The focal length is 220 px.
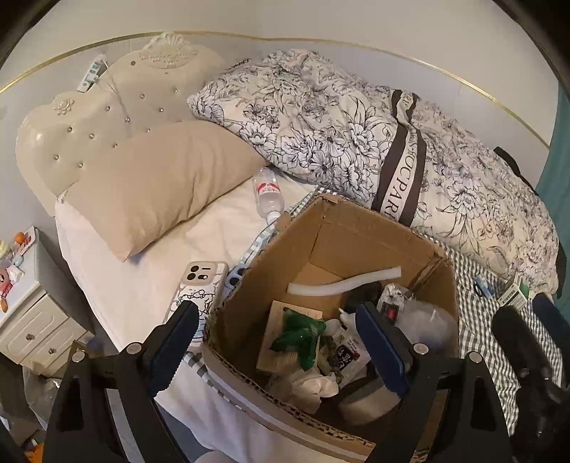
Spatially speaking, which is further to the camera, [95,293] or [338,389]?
[95,293]

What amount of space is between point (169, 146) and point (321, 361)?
0.538 metres

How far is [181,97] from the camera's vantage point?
0.809 m

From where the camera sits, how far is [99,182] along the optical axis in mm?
336

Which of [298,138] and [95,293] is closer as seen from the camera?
[95,293]

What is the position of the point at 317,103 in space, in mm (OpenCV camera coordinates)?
(129, -448, 586)

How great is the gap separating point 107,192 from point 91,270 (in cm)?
16.3

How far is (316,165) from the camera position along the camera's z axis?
0.552 meters

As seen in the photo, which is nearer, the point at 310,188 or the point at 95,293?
the point at 95,293

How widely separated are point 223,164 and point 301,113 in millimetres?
294

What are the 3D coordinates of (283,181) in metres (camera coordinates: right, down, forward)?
(0.017, -0.181, 0.614)

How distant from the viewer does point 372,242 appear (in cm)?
30.7

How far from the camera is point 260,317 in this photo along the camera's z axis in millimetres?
273

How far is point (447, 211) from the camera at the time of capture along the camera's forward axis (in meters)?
0.436

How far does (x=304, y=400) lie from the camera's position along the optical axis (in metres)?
0.185

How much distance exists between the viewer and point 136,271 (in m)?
0.341

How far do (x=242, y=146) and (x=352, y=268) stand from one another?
43.5 cm

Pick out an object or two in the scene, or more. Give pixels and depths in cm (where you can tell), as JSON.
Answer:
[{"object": "beige pillow", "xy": [160, 182], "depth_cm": 39.0}, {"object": "floral duvet", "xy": [356, 132], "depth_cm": 51.3}, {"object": "white nightstand", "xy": [25, 313]}, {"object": "white foam tube", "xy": [342, 283], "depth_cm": 33.4}, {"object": "water bottle", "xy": [268, 194]}, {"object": "phone", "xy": [201, 289], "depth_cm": 32.7}]
